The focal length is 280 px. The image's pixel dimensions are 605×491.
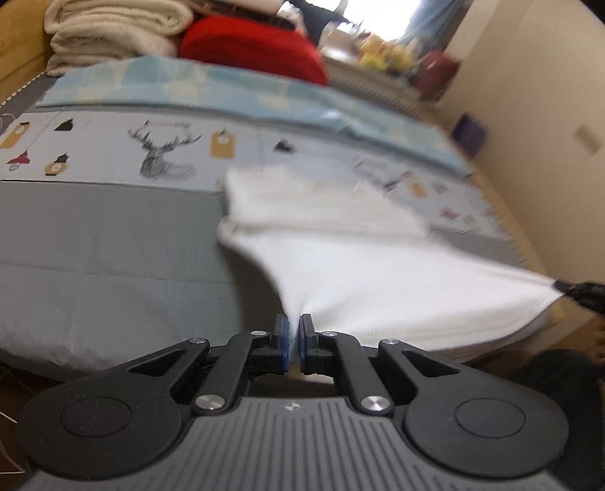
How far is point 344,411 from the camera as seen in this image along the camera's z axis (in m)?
0.058

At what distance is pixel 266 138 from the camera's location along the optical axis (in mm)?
726

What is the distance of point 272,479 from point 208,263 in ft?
1.369

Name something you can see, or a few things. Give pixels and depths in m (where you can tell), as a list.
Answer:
- grey bed cover (106, 264): 0.362 m
- deer drawing (159, 153): 0.555 m
- white garment (378, 279)

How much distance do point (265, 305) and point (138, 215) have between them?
0.273 metres

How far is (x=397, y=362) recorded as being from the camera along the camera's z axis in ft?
0.263

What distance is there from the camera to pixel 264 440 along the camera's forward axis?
0.049 m

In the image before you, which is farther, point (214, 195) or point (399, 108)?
point (399, 108)

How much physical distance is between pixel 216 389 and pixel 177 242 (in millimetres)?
412

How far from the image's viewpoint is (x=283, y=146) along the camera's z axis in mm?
727

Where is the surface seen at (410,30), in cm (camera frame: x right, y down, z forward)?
(87.3, -168.2, 151.1)

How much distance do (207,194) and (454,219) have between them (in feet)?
2.501

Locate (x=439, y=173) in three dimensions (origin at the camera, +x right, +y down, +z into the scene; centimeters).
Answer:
(59.8, -32.6, 102.9)

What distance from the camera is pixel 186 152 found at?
58.2cm

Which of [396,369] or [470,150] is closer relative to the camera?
[396,369]

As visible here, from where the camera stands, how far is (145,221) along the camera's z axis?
0.438 metres

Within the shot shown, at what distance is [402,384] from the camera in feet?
0.239

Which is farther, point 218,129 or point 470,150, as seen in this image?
point 470,150
